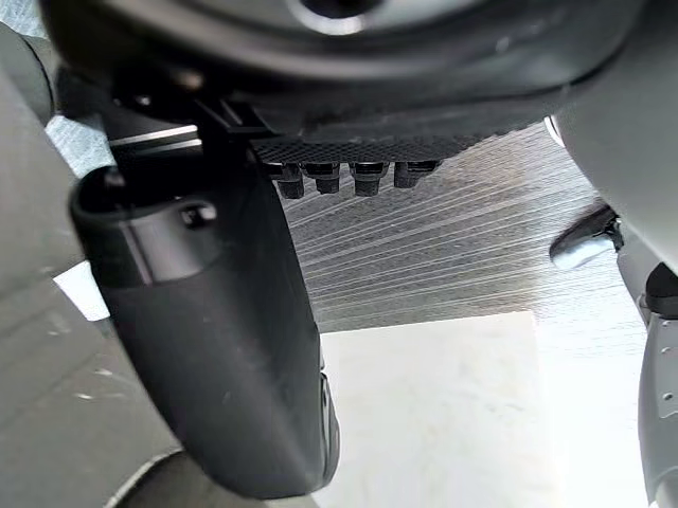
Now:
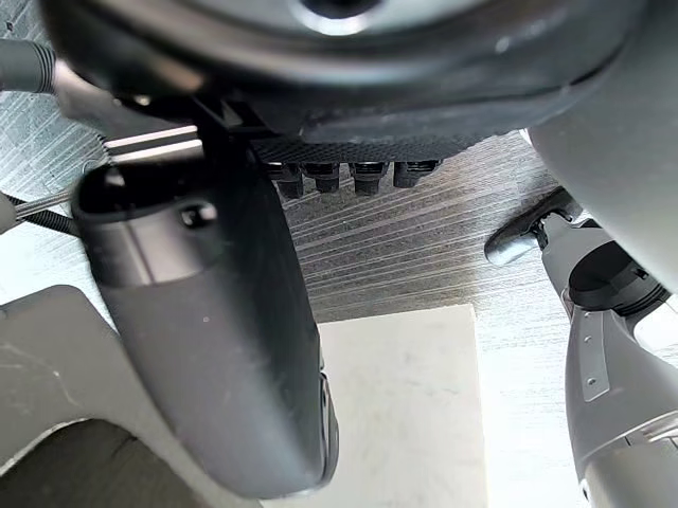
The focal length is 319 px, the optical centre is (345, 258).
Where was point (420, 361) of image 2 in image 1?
[477, 372]
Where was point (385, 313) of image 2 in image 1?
[435, 319]
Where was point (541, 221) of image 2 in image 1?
[617, 221]
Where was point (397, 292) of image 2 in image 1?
[448, 298]
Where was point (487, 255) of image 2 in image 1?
[553, 258]
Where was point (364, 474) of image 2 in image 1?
[423, 492]
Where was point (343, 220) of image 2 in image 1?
[391, 223]
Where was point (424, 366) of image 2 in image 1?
[482, 378]
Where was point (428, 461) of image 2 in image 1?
[493, 484]
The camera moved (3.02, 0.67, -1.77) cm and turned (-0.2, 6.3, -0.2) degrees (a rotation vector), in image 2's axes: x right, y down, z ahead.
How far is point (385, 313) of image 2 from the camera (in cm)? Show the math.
In image 1: (435, 319)
Lens distortion: small
Without the rotation = (435, 319) rotated by (0.2, -6.3, 0.2) degrees = (398, 317)
Parallax in x = 398 − 385 = 13 px
Pixels from centre = 398 − 345 = 53 px
Depth = (focal length × move right − pixels from centre × move ahead) / parallax = (319 × 3.02 − 53 × (-1.77)) / 13 = (963.38 − (-93.81)) / 13 = 1057.19 / 13 = 81.3 cm
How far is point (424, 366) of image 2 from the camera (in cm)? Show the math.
In image 1: (482, 378)
Lens distortion: small
Without the rotation = (482, 378) rotated by (0.2, -6.3, 0.2) degrees = (442, 372)
Parallax in x = 442 − 424 = 18 px
Pixels from centre = 442 − 345 = 97 px
Depth = (focal length × move right − pixels from centre × move ahead) / parallax = (319 × 3.02 − 97 × (-1.77)) / 18 = (963.38 − (-171.69)) / 18 = 1135.07 / 18 = 63.1 cm
